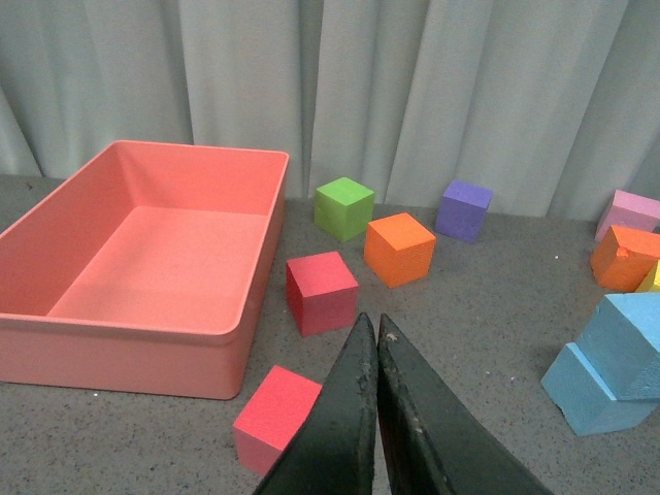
Guess how far the red cube at pixel [275, 416] is from the lens.
Answer: Maybe 11.8 in.
Which of the surface at [203, 151] and the surface at [40, 310] is the camera farther from?
Answer: Probably the surface at [203, 151].
Report the depth value at the surface at [161, 261].
Answer: It's roughly 20.9 in from the lens.
Say the depth of the surface at [611, 119].
Answer: Its depth is about 23.3 in.
Depth estimate for the surface at [81, 433], please.
Answer: The surface at [81, 433] sits about 13.5 in away.
Guess how far the surface at [395, 32] is from the lens.
Answer: 22.0 in or so.
What's the depth of the surface at [525, 307] in this frame?
Answer: Roughly 19.7 in.
